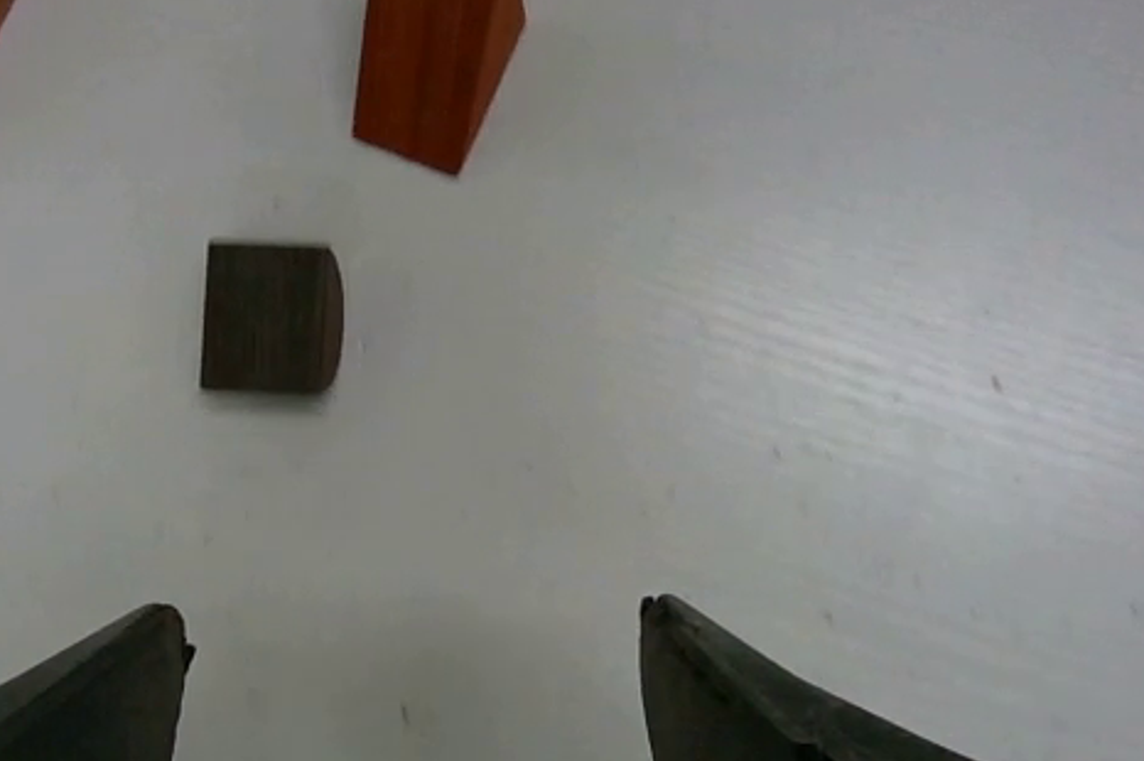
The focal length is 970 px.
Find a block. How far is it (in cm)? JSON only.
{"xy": [448, 11], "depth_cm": 20.9}
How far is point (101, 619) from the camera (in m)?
0.248
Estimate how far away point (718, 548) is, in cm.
22.4
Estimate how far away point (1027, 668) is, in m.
0.213
